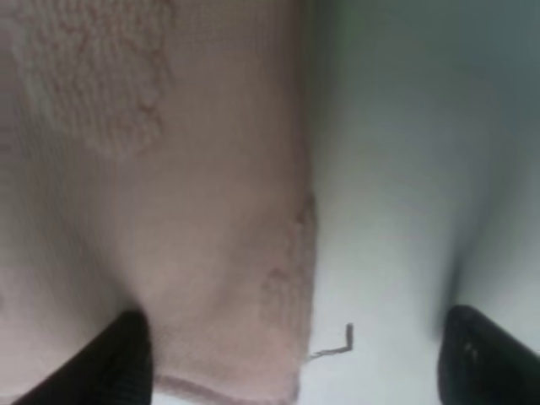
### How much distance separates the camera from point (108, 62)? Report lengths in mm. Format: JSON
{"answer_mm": 93}

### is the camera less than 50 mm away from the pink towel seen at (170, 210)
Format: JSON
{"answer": false}

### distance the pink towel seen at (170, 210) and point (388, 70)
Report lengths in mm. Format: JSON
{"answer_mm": 51}

